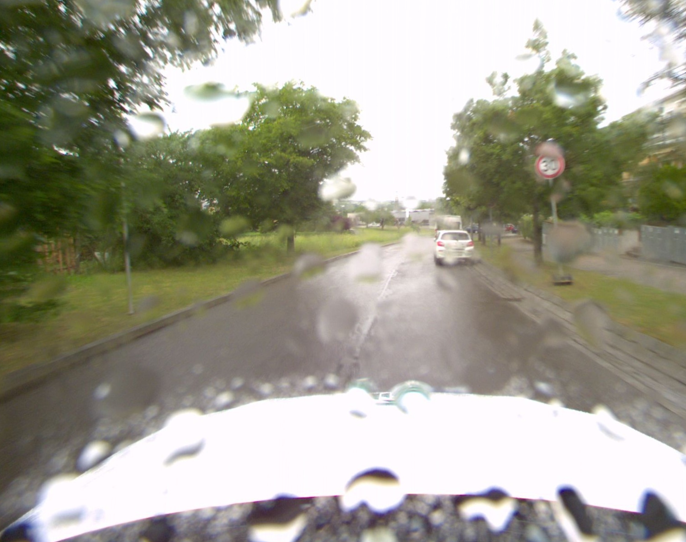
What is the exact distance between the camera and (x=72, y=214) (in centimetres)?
576

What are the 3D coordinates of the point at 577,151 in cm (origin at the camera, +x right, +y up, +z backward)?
(620, 308, -1084)

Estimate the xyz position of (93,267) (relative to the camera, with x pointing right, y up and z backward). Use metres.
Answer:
(-7.51, 0.19, -14.39)

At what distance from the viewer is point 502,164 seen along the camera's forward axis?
11603 mm

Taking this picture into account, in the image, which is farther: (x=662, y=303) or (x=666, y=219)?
(x=666, y=219)

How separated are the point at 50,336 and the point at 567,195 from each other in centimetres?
1067

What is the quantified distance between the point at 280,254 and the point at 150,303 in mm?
13153

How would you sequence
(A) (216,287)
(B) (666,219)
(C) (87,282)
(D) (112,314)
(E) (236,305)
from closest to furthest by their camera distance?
(D) (112,314), (E) (236,305), (A) (216,287), (C) (87,282), (B) (666,219)

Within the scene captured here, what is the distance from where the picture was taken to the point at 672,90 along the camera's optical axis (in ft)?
15.8

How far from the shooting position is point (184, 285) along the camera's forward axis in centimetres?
1192

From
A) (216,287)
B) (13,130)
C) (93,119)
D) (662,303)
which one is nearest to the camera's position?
(13,130)

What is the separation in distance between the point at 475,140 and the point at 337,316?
6099 millimetres

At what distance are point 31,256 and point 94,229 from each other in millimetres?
992

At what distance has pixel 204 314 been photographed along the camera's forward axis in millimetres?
8713

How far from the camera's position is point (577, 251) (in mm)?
22645

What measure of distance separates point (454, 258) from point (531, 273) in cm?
705

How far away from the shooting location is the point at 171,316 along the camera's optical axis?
783cm

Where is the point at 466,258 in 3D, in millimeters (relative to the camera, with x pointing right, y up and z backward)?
(5314, 539, -18479)

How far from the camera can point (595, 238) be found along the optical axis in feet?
68.3

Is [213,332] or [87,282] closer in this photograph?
[213,332]

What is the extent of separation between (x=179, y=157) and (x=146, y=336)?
1009 cm

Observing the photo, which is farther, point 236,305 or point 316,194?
point 316,194

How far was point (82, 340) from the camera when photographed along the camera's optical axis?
6.34m
